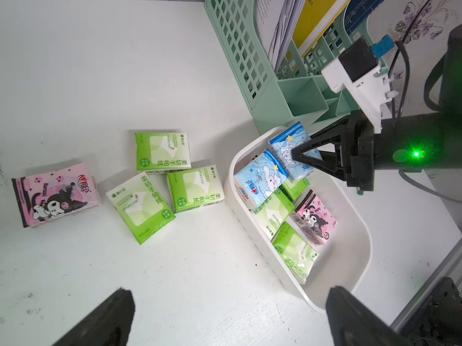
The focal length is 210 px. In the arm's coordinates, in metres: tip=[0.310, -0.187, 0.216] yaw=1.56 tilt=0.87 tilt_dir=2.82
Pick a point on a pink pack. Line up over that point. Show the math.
Pink pack: at (52, 194)
Going straight down, the gripper lands at: (178, 272)
Error right in the image ≈ -0.150 m
Error up in the image ≈ 0.081 m
Image right, in the arm's axes = (cos(yaw), sin(yaw)) = (cos(1.56), sin(1.56)) = (0.011, 1.000)
Image up, in the arm's axes = (-sin(yaw), cos(yaw)) = (-1.000, 0.011)
Move = error right * image right + error up * image up = -0.150 * (0.011, 1.000) + 0.081 * (-1.000, 0.011) = (-0.083, -0.149) m
New position = tip + move = (0.310, -0.187) + (-0.083, -0.149) = (0.227, -0.336) m
Length of the move = sqrt((-0.083)^2 + (-0.149)^2) = 0.171 m
Lined up before the move (within 0.02 m)? 0.171 >= 0.02, so no
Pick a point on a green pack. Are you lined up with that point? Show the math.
Green pack: at (142, 208)
Going straight down, the gripper lands at: (178, 272)
Error right in the image ≈ -0.055 m
Error up in the image ≈ 0.073 m
Image right, in the arm's axes = (cos(yaw), sin(yaw)) = (cos(1.56), sin(1.56)) = (0.011, 1.000)
Image up, in the arm's axes = (-sin(yaw), cos(yaw)) = (-1.000, 0.011)
Move = error right * image right + error up * image up = -0.055 * (0.011, 1.000) + 0.073 * (-1.000, 0.011) = (-0.074, -0.054) m
New position = tip + move = (0.310, -0.187) + (-0.074, -0.054) = (0.236, -0.241) m
Length of the move = sqrt((-0.074)^2 + (-0.054)^2) = 0.092 m
Lined up (within 0.02 m)? 0.092 >= 0.02, so no
